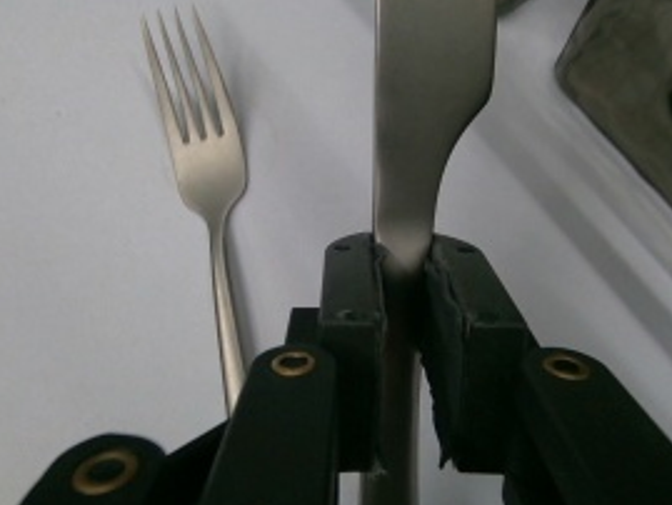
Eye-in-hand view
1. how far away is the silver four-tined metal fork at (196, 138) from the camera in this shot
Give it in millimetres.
around 179 millimeters
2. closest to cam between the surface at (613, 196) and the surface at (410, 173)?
the surface at (410, 173)
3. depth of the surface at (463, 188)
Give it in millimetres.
around 168 millimeters
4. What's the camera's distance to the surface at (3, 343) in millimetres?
around 170 millimeters
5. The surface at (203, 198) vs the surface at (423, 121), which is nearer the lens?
the surface at (423, 121)
